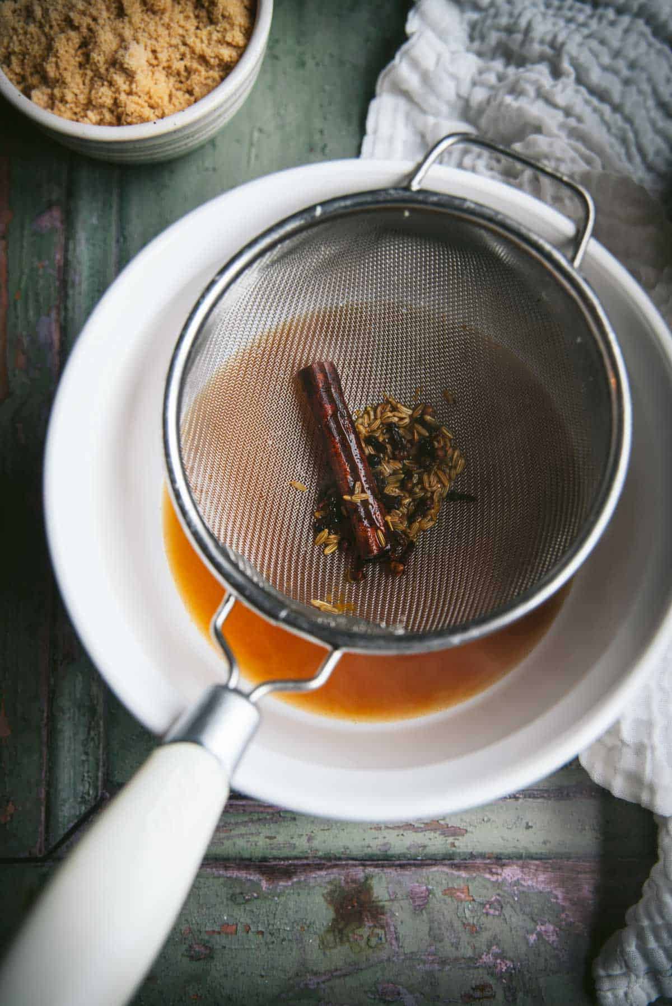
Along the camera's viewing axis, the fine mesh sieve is 16 inches out.
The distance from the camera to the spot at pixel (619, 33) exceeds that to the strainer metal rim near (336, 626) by 2 inches.
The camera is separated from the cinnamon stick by 15 inches.
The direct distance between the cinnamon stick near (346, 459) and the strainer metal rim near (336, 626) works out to 3 inches.
